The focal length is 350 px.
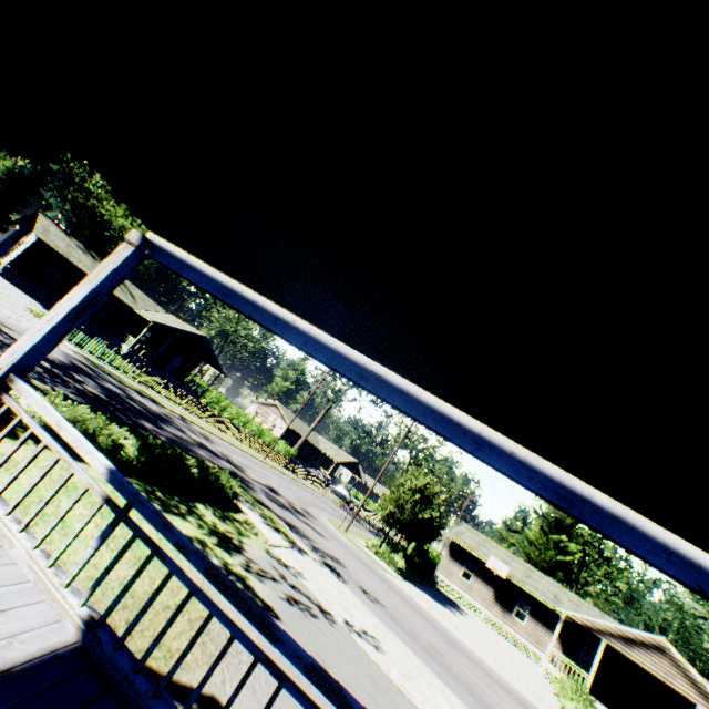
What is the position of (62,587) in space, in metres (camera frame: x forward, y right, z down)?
(3.22, -2.65, 2.12)

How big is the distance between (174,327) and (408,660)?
34862 mm

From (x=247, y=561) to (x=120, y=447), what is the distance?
4623 millimetres

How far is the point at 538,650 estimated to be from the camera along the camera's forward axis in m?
28.8

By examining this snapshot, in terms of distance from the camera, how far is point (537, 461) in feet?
10.6

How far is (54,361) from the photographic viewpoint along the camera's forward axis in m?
15.6

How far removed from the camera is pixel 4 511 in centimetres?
358

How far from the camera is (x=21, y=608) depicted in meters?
2.94

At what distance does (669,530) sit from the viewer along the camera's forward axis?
9.39 ft

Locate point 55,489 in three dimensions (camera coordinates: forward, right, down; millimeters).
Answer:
(3613, -3043, 1372)

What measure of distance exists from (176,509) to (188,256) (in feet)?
25.8

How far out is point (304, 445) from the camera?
61.8 m

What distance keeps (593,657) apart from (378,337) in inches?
1914

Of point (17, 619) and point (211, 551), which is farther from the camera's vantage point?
point (211, 551)

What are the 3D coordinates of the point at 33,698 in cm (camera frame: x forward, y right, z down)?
(241, -218, 233)

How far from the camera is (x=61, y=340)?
4527mm

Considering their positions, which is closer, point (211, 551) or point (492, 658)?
point (211, 551)

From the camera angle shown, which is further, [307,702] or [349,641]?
[349,641]

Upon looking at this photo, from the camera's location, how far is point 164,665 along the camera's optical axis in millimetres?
4699

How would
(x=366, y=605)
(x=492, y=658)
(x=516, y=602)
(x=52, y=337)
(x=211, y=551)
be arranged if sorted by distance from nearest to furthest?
1. (x=52, y=337)
2. (x=211, y=551)
3. (x=366, y=605)
4. (x=492, y=658)
5. (x=516, y=602)

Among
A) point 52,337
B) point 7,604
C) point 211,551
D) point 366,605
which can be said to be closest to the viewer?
point 7,604

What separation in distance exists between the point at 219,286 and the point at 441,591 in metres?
37.5

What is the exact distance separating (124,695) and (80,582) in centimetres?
309
